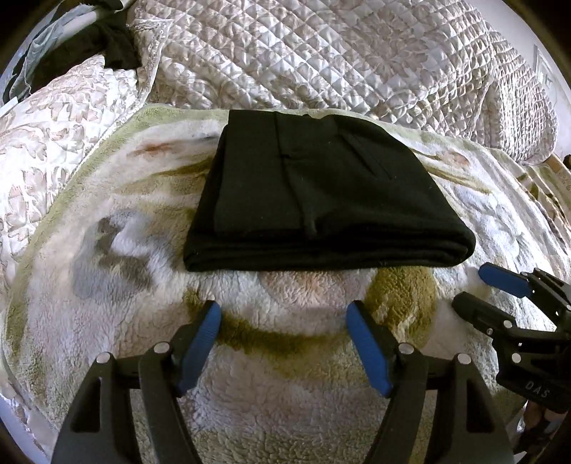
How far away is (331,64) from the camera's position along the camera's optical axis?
1.006 feet

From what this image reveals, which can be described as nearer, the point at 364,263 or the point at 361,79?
the point at 364,263

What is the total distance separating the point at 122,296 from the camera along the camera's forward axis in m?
0.103

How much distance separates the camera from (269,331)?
10.8 cm

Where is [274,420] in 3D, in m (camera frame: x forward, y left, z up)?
(0.075, 0.004, -0.078)

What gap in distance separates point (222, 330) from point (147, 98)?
442 mm

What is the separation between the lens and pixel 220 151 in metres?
0.178

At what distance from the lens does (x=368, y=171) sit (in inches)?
5.88

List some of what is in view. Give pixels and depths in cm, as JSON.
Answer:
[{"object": "fleecy floral blanket", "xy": [107, 271], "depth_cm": 11.2}, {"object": "quilted cream bedspread", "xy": [339, 61], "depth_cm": 30.3}]

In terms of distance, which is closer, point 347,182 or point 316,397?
point 316,397

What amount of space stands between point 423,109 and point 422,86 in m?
0.070

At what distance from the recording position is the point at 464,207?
0.627ft

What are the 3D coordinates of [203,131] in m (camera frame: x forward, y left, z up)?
(0.266, 0.111, 0.161)

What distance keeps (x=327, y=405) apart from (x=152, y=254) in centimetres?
13.7

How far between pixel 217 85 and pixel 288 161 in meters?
0.308

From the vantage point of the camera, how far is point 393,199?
0.127m

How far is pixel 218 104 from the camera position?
348 mm

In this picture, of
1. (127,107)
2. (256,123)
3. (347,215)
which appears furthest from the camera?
(127,107)
